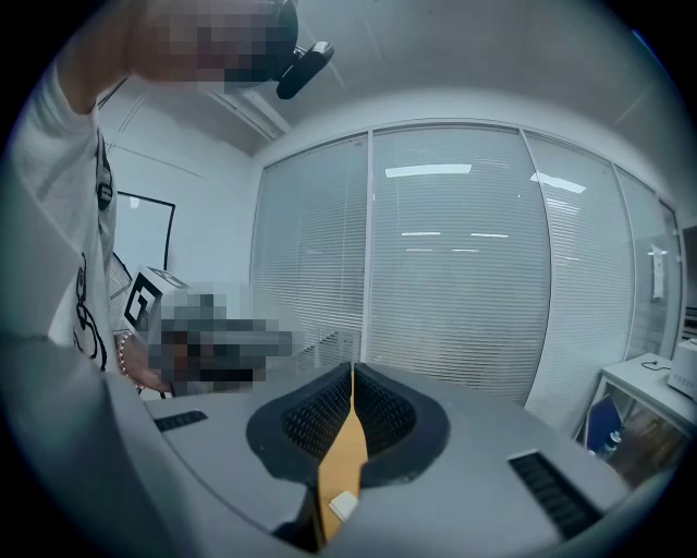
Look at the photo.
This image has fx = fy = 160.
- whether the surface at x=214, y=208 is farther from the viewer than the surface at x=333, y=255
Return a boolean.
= True
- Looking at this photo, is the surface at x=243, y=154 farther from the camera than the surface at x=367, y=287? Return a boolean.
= True
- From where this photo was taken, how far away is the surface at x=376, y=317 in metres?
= 0.989
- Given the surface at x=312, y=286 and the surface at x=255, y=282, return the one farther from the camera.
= surface at x=255, y=282
